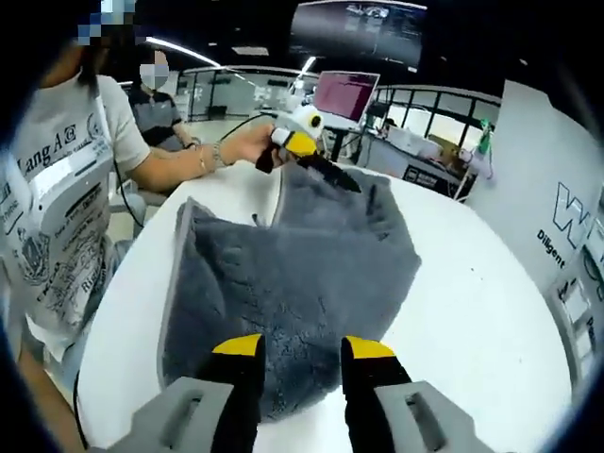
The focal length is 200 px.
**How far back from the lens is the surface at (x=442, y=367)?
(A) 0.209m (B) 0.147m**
(B)

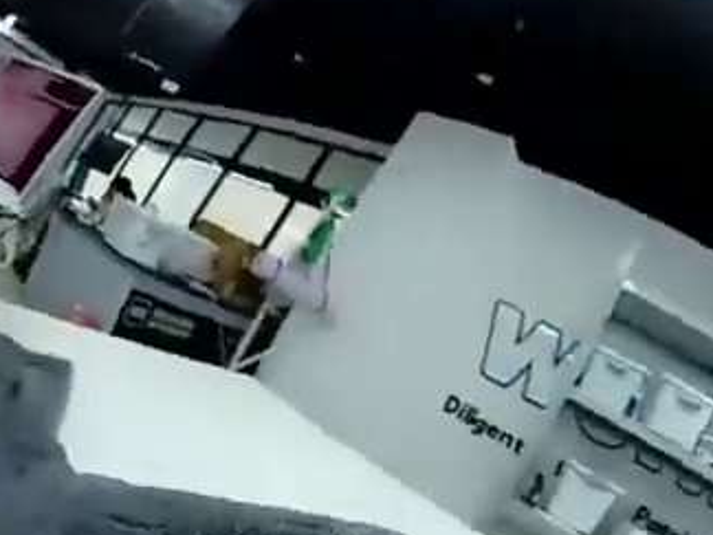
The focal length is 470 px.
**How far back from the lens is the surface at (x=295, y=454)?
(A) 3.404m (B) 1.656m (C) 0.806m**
(C)

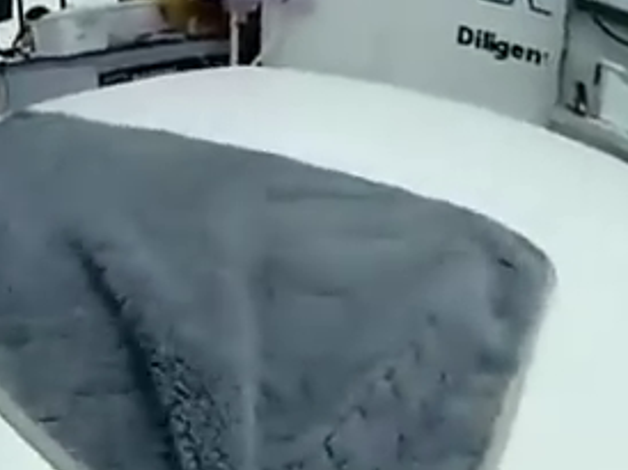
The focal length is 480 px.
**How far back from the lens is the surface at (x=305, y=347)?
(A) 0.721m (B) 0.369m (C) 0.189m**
(C)

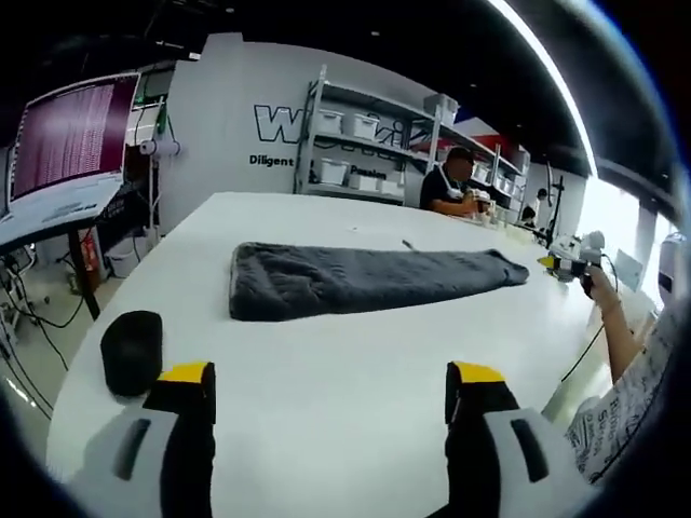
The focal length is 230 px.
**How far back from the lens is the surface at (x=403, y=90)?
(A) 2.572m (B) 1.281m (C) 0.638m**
(A)

